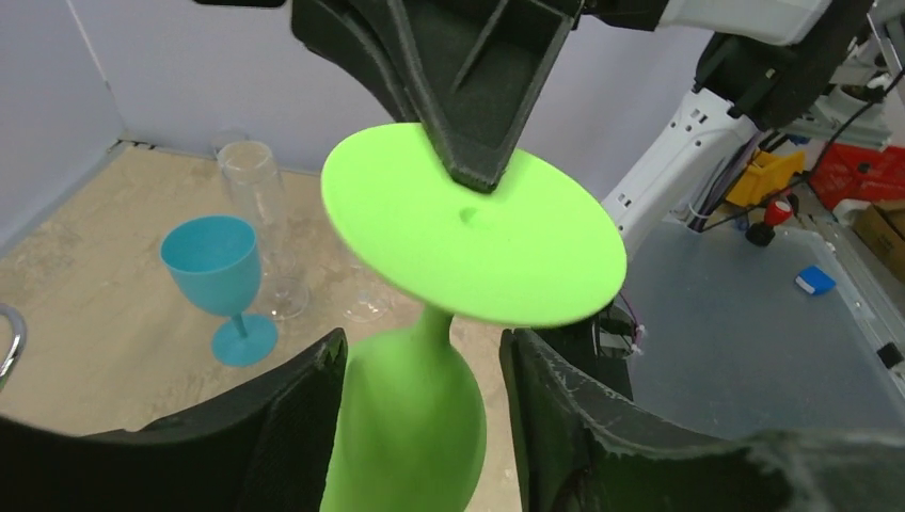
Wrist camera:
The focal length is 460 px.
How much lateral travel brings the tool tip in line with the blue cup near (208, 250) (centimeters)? 25.3 cm left to line up with the blue cup near (208, 250).
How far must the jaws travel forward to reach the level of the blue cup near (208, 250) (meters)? Approximately 0.247 m.
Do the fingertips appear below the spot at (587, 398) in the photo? No.
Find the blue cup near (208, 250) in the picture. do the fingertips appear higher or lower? In the picture, the fingertips appear lower than the blue cup near (208, 250).
